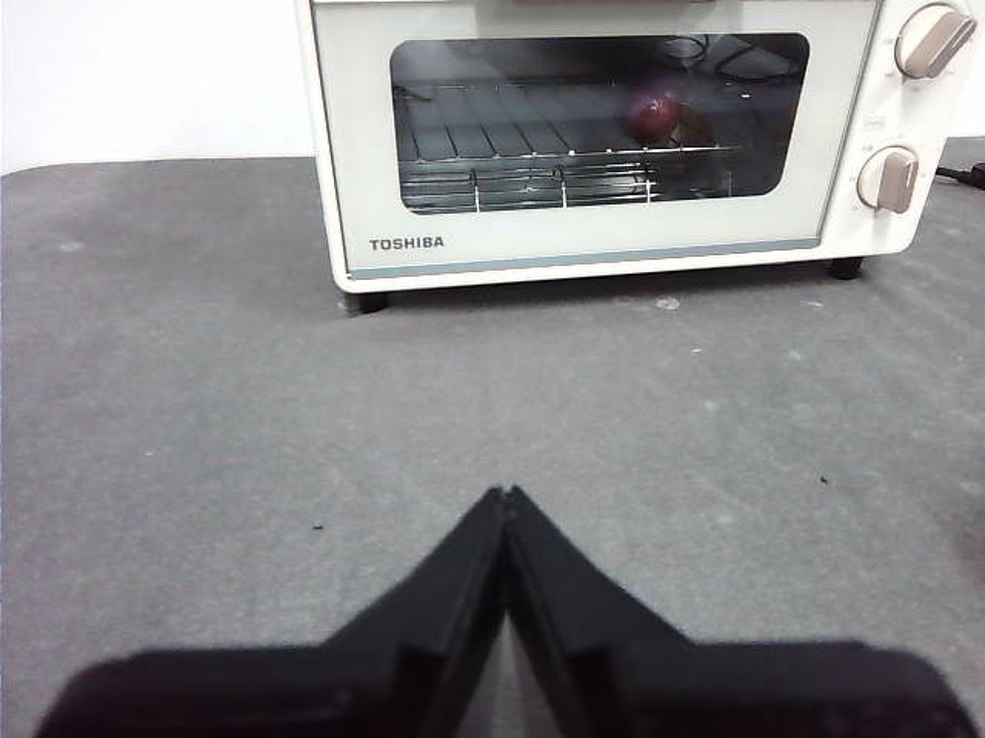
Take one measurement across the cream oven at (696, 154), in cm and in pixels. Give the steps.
Real span ~ 34.9 cm
Opposite edges: (317, 154), (939, 154)
Span in the image = 939 - 317 = 622 px
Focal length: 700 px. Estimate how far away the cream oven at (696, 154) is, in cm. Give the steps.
Distance from the camera = focal length * real span / span in the image = 700 * 34.9 / 622 = 39.3 cm
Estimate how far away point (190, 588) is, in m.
0.261
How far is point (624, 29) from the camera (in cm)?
35.0
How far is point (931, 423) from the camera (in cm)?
34.5
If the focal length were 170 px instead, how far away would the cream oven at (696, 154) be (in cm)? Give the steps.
Distance from the camera = focal length * real span / span in the image = 170 * 34.9 / 622 = 9.5 cm
